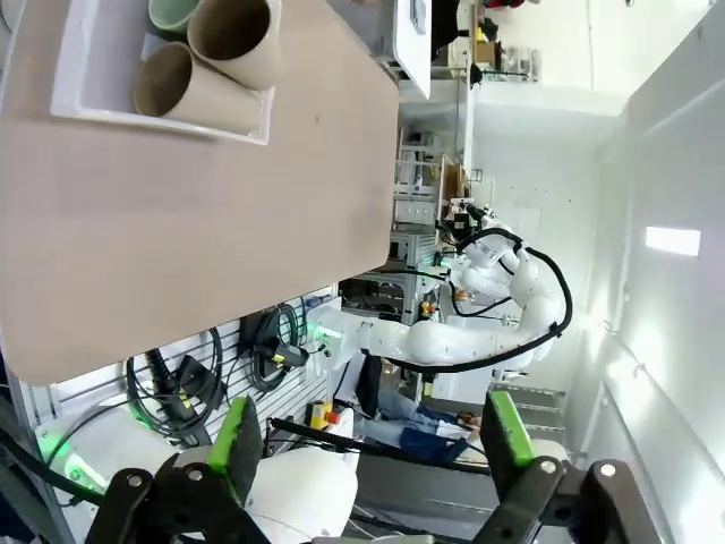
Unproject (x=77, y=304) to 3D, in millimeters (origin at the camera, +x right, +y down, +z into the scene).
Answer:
(-289, 27, 347)

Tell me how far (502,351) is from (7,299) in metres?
1.07

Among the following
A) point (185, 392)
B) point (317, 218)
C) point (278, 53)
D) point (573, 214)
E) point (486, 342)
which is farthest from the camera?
point (573, 214)

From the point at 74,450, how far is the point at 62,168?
15.46 inches

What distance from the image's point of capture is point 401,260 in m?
2.72

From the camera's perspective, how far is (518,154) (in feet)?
16.87

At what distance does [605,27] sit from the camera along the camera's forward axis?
4203 millimetres

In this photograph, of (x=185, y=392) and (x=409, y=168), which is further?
(x=409, y=168)

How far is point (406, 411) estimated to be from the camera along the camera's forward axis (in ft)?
9.31

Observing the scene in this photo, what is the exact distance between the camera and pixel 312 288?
852mm

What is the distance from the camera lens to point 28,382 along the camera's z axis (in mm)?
291

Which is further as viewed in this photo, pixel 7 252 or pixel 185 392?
pixel 185 392

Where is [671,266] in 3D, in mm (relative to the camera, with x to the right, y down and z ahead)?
(2329, -85, 2470)

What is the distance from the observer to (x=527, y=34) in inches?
184.23

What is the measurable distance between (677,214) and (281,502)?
126.66 inches

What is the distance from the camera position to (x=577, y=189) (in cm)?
491.3

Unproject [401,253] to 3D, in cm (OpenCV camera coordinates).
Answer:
(26.4, -16.5, 270.9)

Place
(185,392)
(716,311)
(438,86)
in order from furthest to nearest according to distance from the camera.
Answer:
(438,86) > (716,311) > (185,392)

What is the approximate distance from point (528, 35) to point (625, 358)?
436.5 centimetres

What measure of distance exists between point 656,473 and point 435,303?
2.15 meters

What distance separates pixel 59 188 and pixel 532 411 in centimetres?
578.5

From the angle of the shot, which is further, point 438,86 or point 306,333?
point 438,86

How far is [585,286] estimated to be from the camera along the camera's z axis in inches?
199.87
